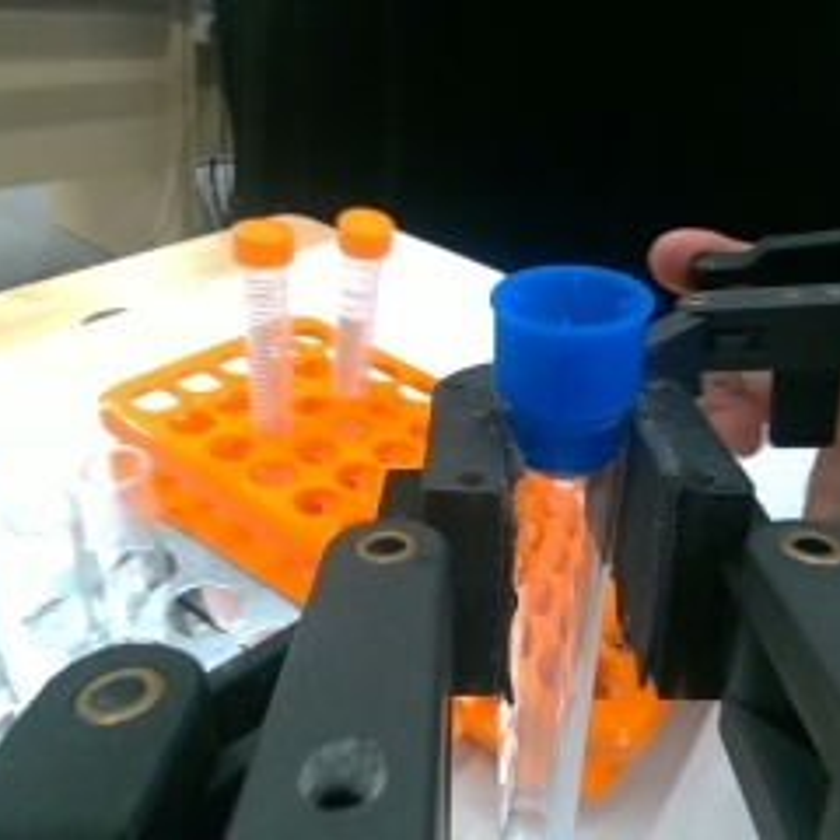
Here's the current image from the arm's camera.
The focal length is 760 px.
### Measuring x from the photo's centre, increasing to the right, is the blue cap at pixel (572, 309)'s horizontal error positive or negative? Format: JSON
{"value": "positive"}

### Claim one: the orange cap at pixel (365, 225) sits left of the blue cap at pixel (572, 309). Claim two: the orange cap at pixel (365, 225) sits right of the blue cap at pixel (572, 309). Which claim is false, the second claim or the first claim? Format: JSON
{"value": "the second claim"}

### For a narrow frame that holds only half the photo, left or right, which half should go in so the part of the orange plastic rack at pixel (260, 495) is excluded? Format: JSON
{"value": "right"}

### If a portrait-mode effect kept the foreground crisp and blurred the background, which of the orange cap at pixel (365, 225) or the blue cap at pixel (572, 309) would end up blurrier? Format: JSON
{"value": "the orange cap"}

